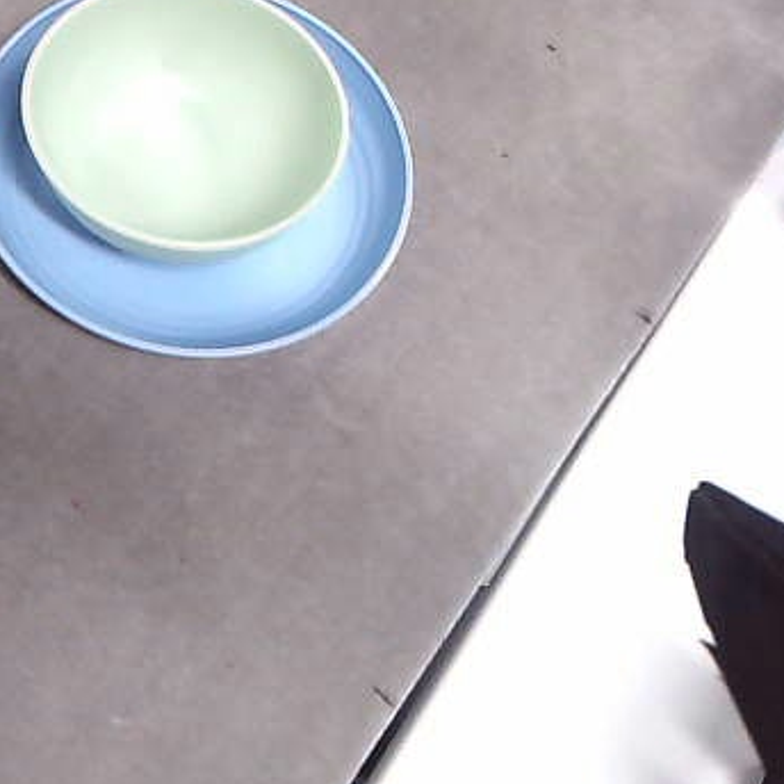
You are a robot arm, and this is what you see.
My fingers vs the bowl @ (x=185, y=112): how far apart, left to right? I'd say 58 millimetres left.
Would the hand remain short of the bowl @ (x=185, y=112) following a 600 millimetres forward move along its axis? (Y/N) N.
